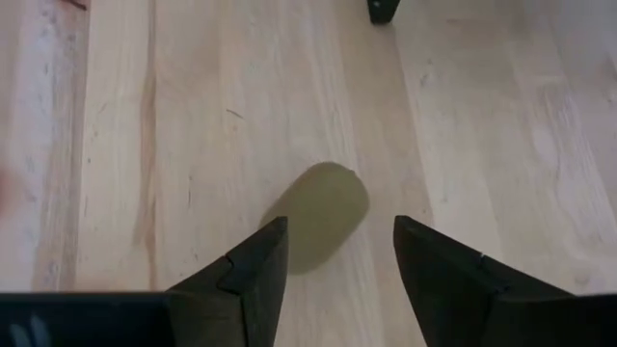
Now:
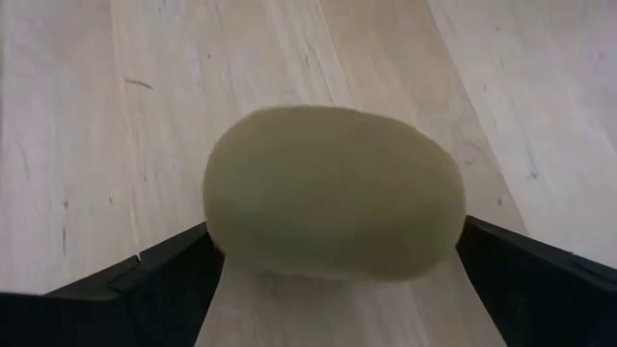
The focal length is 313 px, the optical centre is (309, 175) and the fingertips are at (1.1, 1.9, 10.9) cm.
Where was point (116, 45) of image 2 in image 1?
[222, 87]
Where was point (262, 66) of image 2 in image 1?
[307, 117]
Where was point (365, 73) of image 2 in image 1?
[365, 129]
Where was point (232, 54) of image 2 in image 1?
[290, 105]
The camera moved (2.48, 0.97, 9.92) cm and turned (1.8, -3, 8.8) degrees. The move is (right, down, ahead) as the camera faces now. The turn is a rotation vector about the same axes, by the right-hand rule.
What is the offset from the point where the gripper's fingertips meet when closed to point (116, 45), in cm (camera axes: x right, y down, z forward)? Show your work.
Match in image 1: (222, 87)
Lens distortion: small
Corrected for the turn = (222, 87) rotated by (-1.8, 3, -8.8) degrees = (229, 111)
Shift in x = 229 - 116 = 113 px
Pixels from centre = 229 - 309 = -80 px
Depth = (focal length * move right - pixels from centre * move ahead) / shift = (313 * 2.48 - (-80) * 9.92) / 113 = (776.24 - (-793.6)) / 113 = 1569.84 / 113 = 13.9 cm
Right of the camera = (x - centre x) * depth / focal length = (116 - 309) * 13.9 / 313 = -8.6 cm
Down from the camera = (y - centre y) * depth / focal length = (45 - 175) * 13.9 / 313 = -5.8 cm
Offset = (right, down, depth) - fingertips = (-8.6, -5.8, 13.9) - (1.1, 1.9, 10.9) = (-9.7, -7.7, 3.0) cm
Between the fingers? no
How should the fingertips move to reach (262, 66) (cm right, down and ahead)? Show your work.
Match in image 1: (307, 117)
Lens distortion: small
Corrected for the turn = (307, 117) rotated by (-1.8, 3, -8.8) degrees = (315, 127)
Shift in y = 127 - 66 = 61 px
Pixels from centre = 127 - 175 = -48 px
Depth = (focal length * move down - pixels from centre * move ahead) / shift = (313 * 0.97 - (-48) * 9.92) / 61 = (303.61 - (-476.16)) / 61 = 779.77 / 61 = 12.8 cm
Right of the camera = (x - centre x) * depth / focal length = (262 - 309) * 12.8 / 313 = -1.9 cm
Down from the camera = (y - centre y) * depth / focal length = (66 - 175) * 12.8 / 313 = -4.5 cm
Offset = (right, down, depth) - fingertips = (-1.9, -4.5, 12.8) - (1.1, 1.9, 10.9) = (-3.0, -6.4, 1.9) cm
Between the fingers? no
